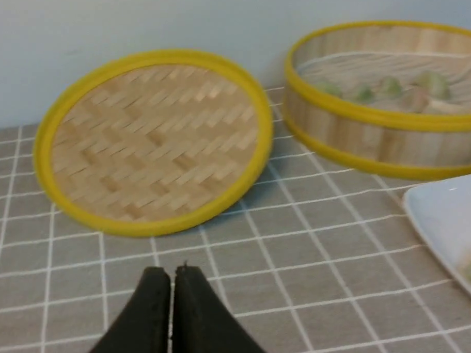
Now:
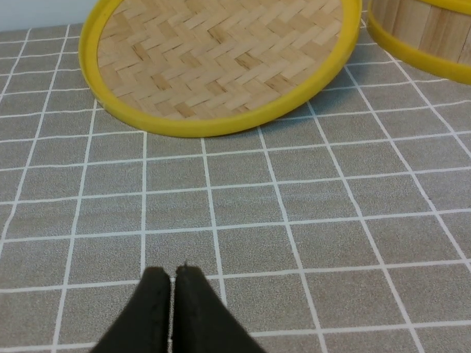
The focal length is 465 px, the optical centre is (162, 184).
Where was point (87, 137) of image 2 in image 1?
[48, 241]
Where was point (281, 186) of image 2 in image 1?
[223, 280]
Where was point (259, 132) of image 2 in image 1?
[201, 229]
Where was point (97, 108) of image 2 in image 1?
[55, 211]
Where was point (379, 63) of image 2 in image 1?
[296, 155]
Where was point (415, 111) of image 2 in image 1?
[328, 202]
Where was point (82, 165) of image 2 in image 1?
[46, 271]
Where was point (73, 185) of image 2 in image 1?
[39, 291]
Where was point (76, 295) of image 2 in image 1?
out of view
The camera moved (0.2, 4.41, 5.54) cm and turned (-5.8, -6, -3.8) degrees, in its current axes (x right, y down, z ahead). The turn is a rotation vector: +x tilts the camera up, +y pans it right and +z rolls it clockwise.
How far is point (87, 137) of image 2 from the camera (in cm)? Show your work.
In image 1: (48, 241)
Lens distortion: small
Corrected for the turn = (48, 241) rotated by (5.8, 6, 3.8) degrees = (97, 187)
Parallax in y = 187 - 137 = 50 px
Pixels from centre = 187 - 184 = 3 px
Depth = (focal length * move down - pixels from centre * move ahead) / parallax = (465 * 4.41 - 3 * 5.54) / 50 = (2050.65 - 16.62) / 50 = 2034.03 / 50 = 40.7 cm
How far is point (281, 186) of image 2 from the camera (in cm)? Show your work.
In image 1: (223, 280)
Lens distortion: small
Corrected for the turn = (223, 280) rotated by (5.8, 6, 3.8) degrees = (267, 239)
Parallax in y = 239 - 186 = 53 px
Pixels from centre = 239 - 184 = 55 px
Depth = (focal length * move down - pixels from centre * move ahead) / parallax = (465 * 4.41 - 55 * 5.54) / 53 = (2050.65 - 304.7) / 53 = 1745.95 / 53 = 32.9 cm
